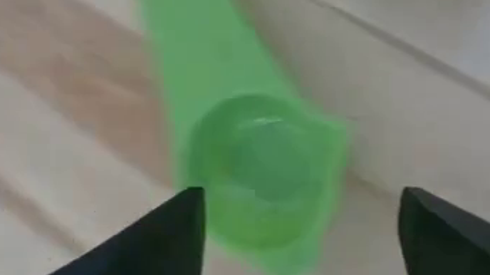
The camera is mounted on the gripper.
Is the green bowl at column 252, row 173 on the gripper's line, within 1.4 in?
Yes
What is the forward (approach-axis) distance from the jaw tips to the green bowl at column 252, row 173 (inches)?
1.7 in
